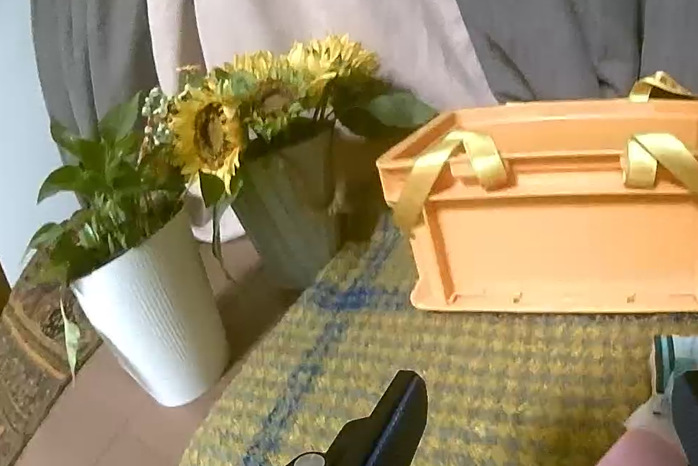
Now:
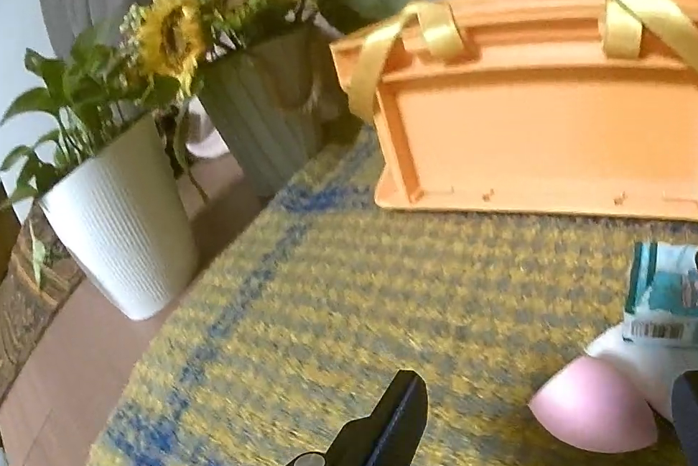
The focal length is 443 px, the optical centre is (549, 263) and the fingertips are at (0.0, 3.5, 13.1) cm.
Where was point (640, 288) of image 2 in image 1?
[665, 374]
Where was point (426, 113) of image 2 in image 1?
[464, 227]
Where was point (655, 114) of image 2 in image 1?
[662, 228]
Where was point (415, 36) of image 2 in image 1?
[461, 162]
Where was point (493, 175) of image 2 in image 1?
[522, 280]
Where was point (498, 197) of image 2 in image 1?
[526, 299]
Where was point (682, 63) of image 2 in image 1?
[686, 190]
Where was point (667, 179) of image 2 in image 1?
[670, 279]
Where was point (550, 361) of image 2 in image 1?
[596, 436]
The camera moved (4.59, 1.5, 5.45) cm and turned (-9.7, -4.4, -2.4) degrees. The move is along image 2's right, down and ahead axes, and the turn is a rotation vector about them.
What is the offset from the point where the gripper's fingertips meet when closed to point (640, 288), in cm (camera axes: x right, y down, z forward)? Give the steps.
In image 1: (665, 374)
Lens distortion: too large to triangulate
Estimated depth ≈ 20.3 cm
Right of the camera = (x - centre x) · depth / focal length = (640 - 549) · 20.3 / 443 = 4.2 cm
Down from the camera = (y - centre y) · depth / focal length = (288 - 263) · 20.3 / 443 = 1.1 cm
From the fingertips = (right, down, depth) - fingertips = (4.2, 1.1, 20.3) - (0.0, 3.5, 13.1) = (4.2, -2.4, 7.2) cm
Is that point where the fingertips would close? no
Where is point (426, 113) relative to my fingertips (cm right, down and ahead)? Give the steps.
In image 1: (464, 227)
Lens distortion: too large to triangulate
Estimated depth ≈ 27.8 cm
Right of the camera ≈ -8.3 cm
Down from the camera ≈ -10.1 cm
From the fingertips = (right, down, depth) - fingertips = (-8.3, -10.1, 27.8) - (0.0, 3.5, 13.1) = (-8.3, -13.6, 14.7) cm
Is that point where the fingertips would close? no
